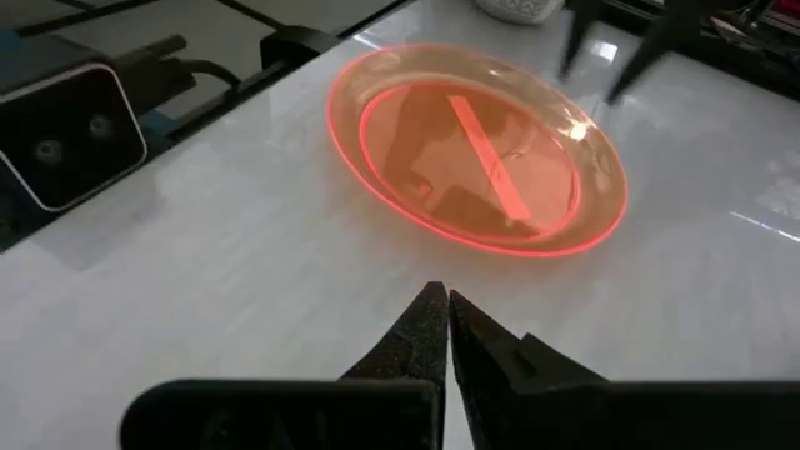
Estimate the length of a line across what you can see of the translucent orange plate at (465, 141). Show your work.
True span ≈ 15.8 cm
Edges: (331, 91), (624, 210)
Apparent span = √((624 - 331)² + (210 - 91)²) = 316 px
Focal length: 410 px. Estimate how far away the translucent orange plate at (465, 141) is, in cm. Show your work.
Distance = focal length × true span / apparent span = 410 × 15.8 / 316 = 20.5 cm
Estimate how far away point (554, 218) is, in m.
0.192
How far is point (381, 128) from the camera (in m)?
0.205
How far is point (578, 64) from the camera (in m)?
0.322
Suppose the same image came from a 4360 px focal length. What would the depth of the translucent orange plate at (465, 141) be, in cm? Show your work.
Distance = focal length × true span / apparent span = 4360 × 15.8 / 316 = 218.0 cm
